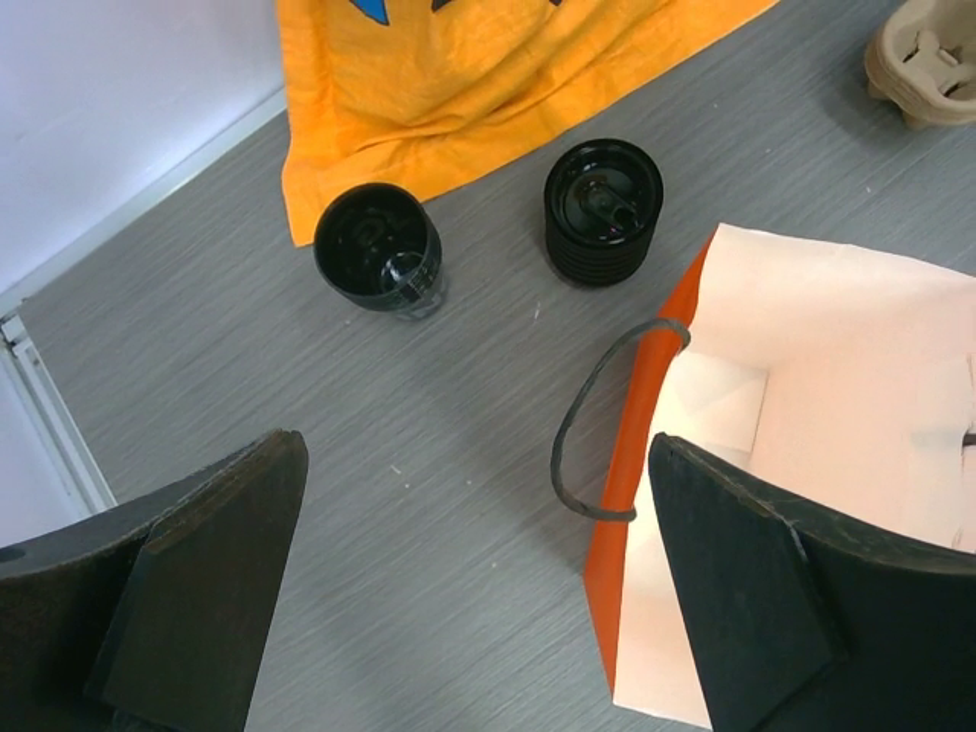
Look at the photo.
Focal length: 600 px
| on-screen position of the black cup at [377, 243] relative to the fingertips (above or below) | above |
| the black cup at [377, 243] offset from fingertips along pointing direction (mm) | 323 |
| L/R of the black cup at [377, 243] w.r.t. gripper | left |
